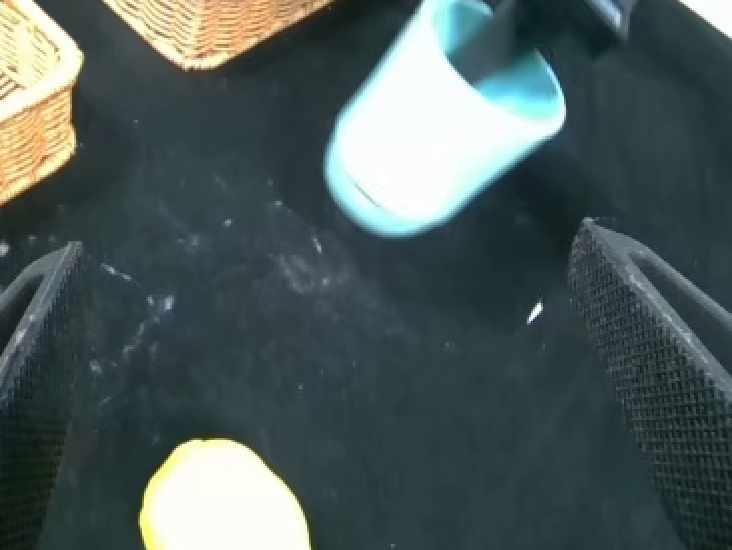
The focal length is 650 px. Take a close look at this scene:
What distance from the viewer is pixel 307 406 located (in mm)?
339

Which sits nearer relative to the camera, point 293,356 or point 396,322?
point 293,356

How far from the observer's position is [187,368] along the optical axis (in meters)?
0.32

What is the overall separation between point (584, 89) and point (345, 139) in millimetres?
351

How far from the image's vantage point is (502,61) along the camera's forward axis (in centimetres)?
29.9

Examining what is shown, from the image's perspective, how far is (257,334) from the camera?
1.148ft

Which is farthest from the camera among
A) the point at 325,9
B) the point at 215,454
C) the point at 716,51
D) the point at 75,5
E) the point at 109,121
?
the point at 716,51

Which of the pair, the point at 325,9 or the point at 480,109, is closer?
the point at 480,109

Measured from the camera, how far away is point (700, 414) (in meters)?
0.10

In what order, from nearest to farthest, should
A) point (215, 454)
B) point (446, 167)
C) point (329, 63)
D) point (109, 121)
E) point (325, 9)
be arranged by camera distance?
1. point (215, 454)
2. point (446, 167)
3. point (109, 121)
4. point (329, 63)
5. point (325, 9)

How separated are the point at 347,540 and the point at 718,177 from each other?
1.513 feet

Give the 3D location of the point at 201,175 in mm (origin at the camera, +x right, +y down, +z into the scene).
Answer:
(-102, -61, 390)

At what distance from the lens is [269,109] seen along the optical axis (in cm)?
44.1

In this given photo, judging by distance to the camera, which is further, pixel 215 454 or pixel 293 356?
pixel 293 356

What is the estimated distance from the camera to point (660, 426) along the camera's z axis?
0.11 meters

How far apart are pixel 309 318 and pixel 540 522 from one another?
164 mm

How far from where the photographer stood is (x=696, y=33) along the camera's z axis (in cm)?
70.7

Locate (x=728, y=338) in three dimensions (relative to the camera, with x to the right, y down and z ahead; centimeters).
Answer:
(5.3, 0.9, 10.3)

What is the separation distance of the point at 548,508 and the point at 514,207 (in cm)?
20.9

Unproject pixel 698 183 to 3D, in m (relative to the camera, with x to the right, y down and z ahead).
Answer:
(0.271, -0.075, 0.573)

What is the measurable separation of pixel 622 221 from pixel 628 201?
0.91 inches

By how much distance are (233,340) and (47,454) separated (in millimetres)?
250

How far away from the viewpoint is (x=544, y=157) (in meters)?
0.52
